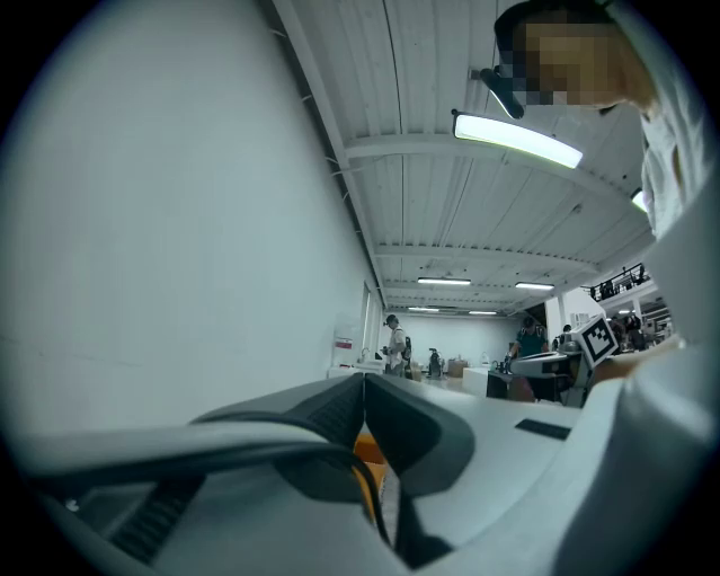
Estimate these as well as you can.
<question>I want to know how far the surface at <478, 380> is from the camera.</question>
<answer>353 cm.</answer>
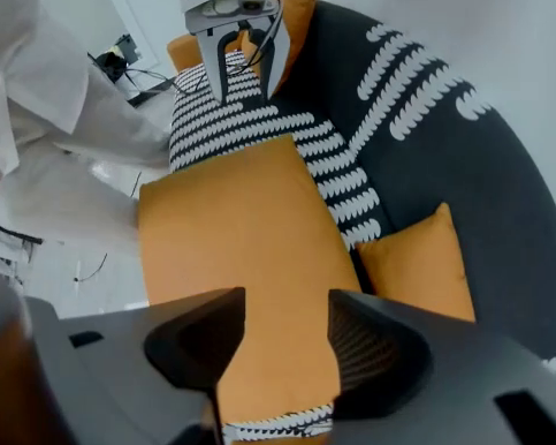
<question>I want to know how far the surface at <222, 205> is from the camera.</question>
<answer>30 cm.</answer>
